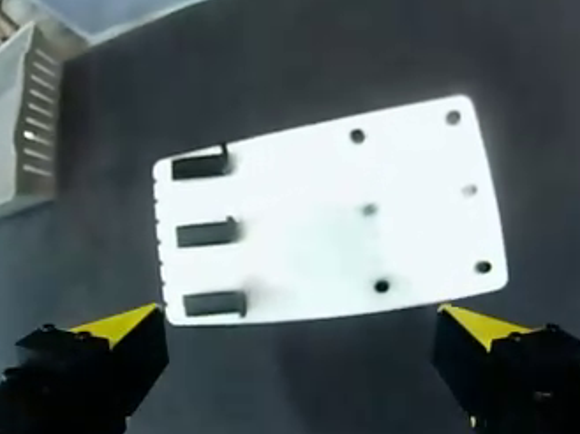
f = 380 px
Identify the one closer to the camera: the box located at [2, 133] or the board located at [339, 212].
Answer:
The board, I think.
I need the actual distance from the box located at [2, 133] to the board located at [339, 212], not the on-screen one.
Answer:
Roughly 55.7 cm.
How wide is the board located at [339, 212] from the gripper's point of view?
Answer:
Around 15.8 cm, I'd say.
